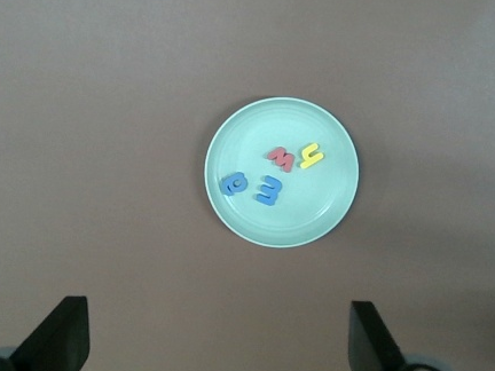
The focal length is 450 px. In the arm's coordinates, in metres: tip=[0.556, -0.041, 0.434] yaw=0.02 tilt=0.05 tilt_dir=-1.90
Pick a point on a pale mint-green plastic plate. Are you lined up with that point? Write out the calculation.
Pale mint-green plastic plate: at (316, 195)
Where the gripper would land: (245, 158)
Offset right in the picture ≈ 0.095 m
Offset up in the picture ≈ -0.051 m
Picture right, in the arm's axes = (cos(yaw), sin(yaw)) = (cos(0.02), sin(0.02)) = (1.000, 0.020)
Picture up, in the arm's axes = (-sin(yaw), cos(yaw)) = (-0.020, 1.000)
Move = offset right * picture right + offset up * picture up = 0.095 * (1.000, 0.020) + (-0.051) * (-0.020, 1.000) = (0.096, -0.049) m
Goal = tip + move = (0.556, -0.041) + (0.096, -0.049) = (0.652, -0.090) m
Length of the move = sqrt(0.096^2 + (-0.049)^2) = 0.108 m
Lined up (within 0.02 m)? 0.108 >= 0.02, so no
